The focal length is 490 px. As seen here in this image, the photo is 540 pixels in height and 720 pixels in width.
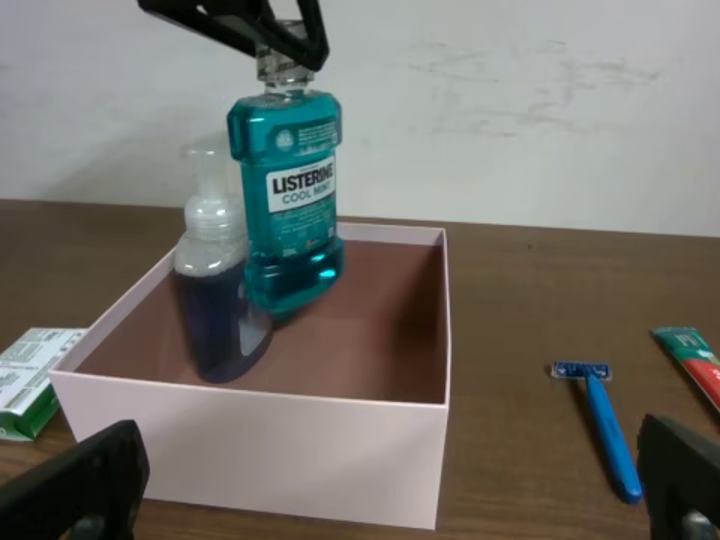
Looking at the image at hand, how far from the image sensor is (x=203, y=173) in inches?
12.21

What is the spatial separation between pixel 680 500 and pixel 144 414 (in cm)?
22.6

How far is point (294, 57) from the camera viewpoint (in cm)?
25.7

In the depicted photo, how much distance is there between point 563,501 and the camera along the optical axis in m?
0.27

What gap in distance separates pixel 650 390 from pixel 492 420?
0.418ft

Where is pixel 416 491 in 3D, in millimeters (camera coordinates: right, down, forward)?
(28, 110, 241)

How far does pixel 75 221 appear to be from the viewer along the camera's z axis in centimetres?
63.2

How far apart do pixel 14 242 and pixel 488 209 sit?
0.57 meters

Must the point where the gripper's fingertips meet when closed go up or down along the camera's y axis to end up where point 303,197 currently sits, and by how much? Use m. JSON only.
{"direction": "up", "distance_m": 0.078}

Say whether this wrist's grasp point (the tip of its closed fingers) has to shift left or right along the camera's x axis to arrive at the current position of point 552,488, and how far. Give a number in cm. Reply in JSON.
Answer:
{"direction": "right", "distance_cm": 11.0}

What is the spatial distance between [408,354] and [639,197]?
0.39 metres

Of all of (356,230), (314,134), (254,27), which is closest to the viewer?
(254,27)

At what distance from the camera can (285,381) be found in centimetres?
36.4

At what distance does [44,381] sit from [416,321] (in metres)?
0.27

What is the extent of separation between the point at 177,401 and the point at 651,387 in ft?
1.08

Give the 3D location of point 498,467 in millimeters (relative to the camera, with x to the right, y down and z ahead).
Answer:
(85, 121, 294)

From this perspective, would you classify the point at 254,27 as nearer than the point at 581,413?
Yes

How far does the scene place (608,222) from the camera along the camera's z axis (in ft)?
1.96

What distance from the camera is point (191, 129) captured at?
24.24 inches

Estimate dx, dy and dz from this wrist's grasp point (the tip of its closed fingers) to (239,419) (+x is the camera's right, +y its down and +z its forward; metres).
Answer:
(-0.060, 0.035, 0.135)

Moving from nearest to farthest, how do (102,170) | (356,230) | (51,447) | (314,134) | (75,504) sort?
(75,504) → (314,134) → (51,447) → (356,230) → (102,170)

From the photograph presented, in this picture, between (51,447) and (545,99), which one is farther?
(545,99)

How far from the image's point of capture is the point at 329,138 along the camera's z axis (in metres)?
0.29

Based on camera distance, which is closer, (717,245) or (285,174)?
(285,174)

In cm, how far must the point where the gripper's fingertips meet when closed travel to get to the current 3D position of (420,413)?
12.5

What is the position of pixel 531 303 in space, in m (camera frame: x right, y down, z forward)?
(0.163, 0.032, 0.455)

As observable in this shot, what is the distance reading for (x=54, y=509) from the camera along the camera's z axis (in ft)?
0.24
